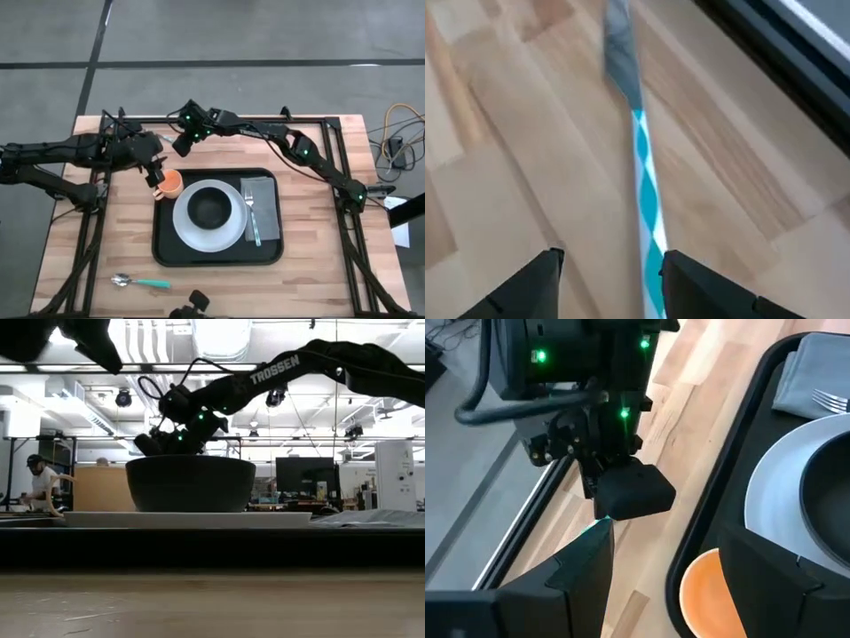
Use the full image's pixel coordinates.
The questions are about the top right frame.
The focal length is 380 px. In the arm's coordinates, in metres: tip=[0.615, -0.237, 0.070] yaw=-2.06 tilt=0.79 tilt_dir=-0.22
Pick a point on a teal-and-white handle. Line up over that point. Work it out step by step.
Teal-and-white handle: pixel (644, 220)
Going straight down, the gripper lands at: (644, 302)
Error right in the picture ≈ 0.003 m
Error up in the picture ≈ 0.037 m
Picture right, in the arm's axes = (cos(yaw), sin(yaw)) = (cos(-2.06), sin(-2.06)) = (-0.470, -0.883)
Picture up, in the arm's axes = (-sin(yaw), cos(yaw)) = (0.883, -0.470)
Move = error right × picture right + error up × picture up = 0.003 × (-0.470, -0.883) + 0.037 × (0.883, -0.470) = (0.031, -0.020) m
Target = tip + move = (0.615, -0.237) + (0.031, -0.020) = (0.646, -0.257) m
Distance to move = √(0.031² + (-0.020)²) = 0.037 m
Already lined up (within 0.02 m)? 0.037 ≥ 0.02, so no
